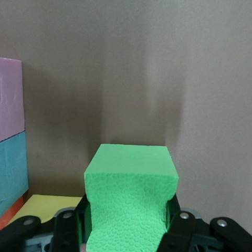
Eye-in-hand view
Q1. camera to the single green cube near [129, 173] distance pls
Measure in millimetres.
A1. approximately 126 millimetres

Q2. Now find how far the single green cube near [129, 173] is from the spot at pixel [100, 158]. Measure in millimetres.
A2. approximately 29 millimetres

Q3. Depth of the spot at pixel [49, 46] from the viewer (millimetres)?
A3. approximately 172 millimetres

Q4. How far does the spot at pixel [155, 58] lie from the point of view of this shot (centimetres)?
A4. approximately 16.8 centimetres

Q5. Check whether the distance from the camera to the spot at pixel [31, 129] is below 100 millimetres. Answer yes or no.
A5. no

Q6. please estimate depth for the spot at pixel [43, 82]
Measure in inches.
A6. approximately 7.1 inches

